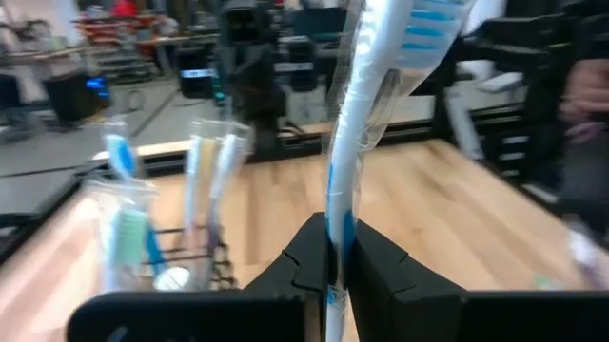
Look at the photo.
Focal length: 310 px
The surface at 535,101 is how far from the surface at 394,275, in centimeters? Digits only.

77.2

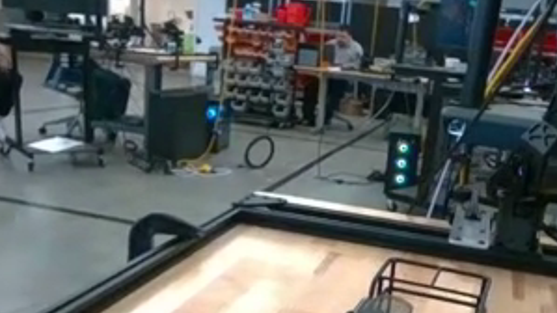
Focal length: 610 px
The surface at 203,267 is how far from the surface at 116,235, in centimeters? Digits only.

227.1

